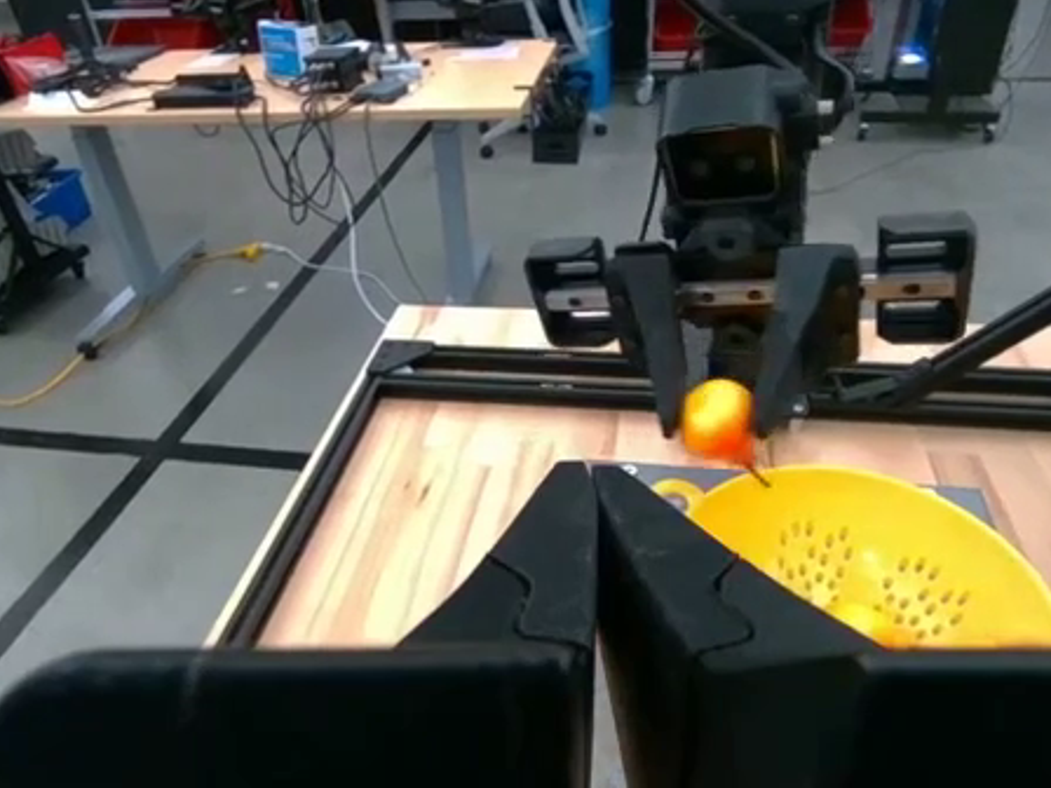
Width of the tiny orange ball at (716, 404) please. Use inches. 0.9 inches
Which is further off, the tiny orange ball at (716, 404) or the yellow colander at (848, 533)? the yellow colander
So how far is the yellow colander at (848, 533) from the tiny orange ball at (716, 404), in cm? 13.9 centimeters
